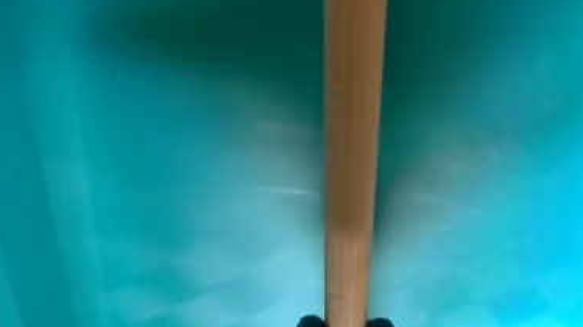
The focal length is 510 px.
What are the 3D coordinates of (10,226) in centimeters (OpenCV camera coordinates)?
(-6.6, 1.5, 12.7)

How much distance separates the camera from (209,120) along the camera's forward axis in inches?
4.23

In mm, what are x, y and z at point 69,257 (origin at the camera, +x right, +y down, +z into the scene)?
(-54, 23, 130)

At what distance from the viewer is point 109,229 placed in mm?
125

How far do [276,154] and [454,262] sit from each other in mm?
48

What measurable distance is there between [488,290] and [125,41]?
9.8cm

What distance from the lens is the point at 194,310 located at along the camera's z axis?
0.13m

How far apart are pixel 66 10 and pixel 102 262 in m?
0.06

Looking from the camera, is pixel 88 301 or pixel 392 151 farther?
pixel 88 301

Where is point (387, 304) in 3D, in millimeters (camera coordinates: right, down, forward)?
(23, 34, 120)

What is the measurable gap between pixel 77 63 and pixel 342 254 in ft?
0.22

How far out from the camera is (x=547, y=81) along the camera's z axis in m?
0.09

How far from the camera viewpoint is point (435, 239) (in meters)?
0.11

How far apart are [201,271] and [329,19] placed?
6.8 cm

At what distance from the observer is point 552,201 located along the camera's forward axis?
0.11 m

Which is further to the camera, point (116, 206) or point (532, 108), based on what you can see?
point (116, 206)

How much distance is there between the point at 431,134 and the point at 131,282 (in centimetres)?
8.2

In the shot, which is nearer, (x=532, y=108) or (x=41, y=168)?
(x=532, y=108)

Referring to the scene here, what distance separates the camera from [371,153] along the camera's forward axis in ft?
0.34

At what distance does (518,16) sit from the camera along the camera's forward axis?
8.8 cm

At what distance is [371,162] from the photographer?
4.15 inches
